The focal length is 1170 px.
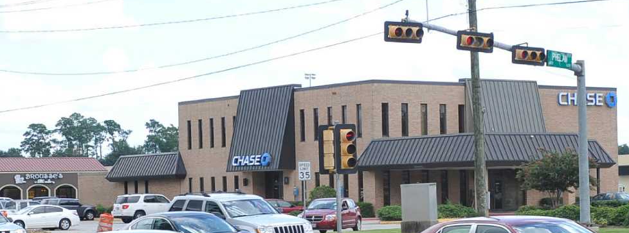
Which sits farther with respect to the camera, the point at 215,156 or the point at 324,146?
the point at 215,156

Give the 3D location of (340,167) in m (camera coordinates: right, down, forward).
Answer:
(0.72, 1.40, 32.06)

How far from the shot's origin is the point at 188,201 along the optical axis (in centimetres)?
3131

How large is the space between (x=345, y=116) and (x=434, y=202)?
34668mm

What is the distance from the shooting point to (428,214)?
112 feet

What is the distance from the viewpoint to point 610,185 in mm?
70406

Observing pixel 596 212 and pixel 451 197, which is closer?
pixel 596 212

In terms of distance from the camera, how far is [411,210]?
113 feet

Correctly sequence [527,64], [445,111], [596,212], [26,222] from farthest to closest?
1. [445,111]
2. [26,222]
3. [596,212]
4. [527,64]

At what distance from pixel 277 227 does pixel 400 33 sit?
19.2ft

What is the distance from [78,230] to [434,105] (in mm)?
21862

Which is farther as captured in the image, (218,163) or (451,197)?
(218,163)

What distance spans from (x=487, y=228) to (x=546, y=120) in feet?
190

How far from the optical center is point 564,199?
63.2 metres

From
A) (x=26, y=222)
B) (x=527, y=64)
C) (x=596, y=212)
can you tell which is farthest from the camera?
(x=26, y=222)

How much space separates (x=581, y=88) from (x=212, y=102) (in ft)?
170

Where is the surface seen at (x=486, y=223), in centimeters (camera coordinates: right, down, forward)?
(221, 137, 1488)

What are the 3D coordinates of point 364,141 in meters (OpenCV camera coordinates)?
(2.91, 1.46, 67.74)

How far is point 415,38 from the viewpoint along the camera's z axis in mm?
26971

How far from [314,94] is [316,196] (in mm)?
6825

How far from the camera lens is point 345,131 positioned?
31.8 meters

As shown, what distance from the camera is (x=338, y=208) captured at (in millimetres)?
34259

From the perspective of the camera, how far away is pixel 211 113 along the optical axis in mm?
79160
